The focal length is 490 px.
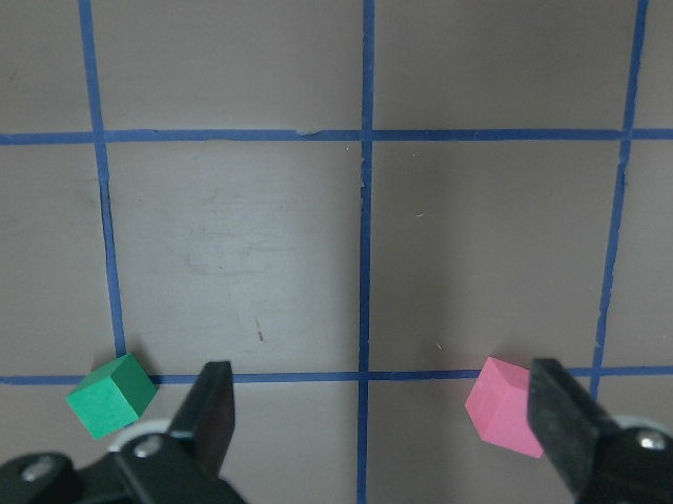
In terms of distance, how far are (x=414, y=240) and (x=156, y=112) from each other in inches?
10.28

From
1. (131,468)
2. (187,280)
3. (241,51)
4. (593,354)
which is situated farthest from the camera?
(593,354)

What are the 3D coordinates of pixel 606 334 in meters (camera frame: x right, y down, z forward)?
(0.264, 0.085, 0.496)

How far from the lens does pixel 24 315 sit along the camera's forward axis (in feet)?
1.548

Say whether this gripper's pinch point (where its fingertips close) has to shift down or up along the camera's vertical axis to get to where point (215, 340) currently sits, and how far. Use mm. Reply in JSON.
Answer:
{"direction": "down", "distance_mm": 50}

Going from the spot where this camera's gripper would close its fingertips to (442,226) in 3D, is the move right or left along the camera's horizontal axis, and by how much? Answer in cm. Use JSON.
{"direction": "right", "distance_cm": 8.1}

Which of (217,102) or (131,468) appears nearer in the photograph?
(131,468)

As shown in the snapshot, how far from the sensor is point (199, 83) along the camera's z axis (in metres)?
0.430

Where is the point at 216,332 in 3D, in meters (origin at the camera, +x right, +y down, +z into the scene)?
(-0.126, 0.080, 0.483)

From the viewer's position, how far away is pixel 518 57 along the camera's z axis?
17.05 inches

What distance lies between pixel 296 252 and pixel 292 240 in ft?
0.038

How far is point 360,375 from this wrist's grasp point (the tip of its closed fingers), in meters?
0.350

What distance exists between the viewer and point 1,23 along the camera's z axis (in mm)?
413

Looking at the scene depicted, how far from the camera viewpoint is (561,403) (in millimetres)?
122

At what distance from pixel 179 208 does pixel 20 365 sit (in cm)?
22.9

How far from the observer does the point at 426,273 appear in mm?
476

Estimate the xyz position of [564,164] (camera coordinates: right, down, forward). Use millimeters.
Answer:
(203, -80, 456)

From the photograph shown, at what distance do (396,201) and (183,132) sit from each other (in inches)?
7.97

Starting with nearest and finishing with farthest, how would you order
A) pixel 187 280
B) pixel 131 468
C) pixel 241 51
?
1. pixel 131 468
2. pixel 241 51
3. pixel 187 280

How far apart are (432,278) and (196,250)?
227mm

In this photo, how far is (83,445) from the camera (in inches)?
19.90

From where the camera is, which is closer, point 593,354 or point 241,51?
point 241,51

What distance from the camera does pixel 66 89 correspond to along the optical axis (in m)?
0.427

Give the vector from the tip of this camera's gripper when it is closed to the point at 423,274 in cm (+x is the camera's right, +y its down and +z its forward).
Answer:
(6.4, -1.5, 31.7)

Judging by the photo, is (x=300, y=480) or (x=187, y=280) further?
(x=300, y=480)

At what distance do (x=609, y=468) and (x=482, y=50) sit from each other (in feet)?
1.344

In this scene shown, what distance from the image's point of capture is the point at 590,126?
0.449 meters
